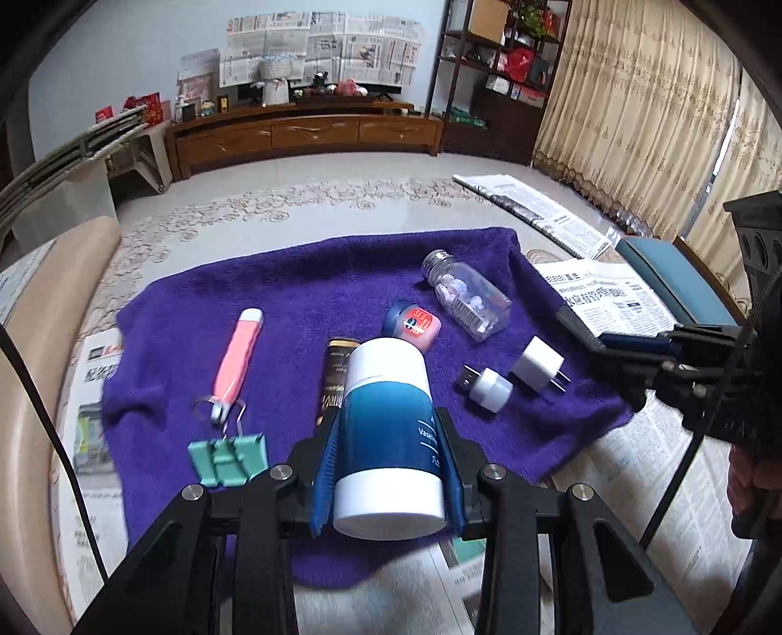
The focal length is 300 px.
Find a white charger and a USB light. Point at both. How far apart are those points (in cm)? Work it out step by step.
White charger: pixel (538, 364), depth ~ 18.9 cm
USB light: pixel (487, 389), depth ~ 17.7 cm
Difference across the image ~ 4.5 cm
Depth difference = 18.9 - 17.7 = 1.2 cm
Straight-line distance = sqrt(difference across the image**2 + depth difference**2) = sqrt(4.5**2 + 1.2**2) = 4.7 cm
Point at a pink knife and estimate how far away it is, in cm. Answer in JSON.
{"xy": [237, 357], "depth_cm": 17.8}
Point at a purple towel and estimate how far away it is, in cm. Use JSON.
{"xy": [303, 303], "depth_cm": 22.9}
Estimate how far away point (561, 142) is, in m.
1.863
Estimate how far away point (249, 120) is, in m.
1.326
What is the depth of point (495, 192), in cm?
45.8
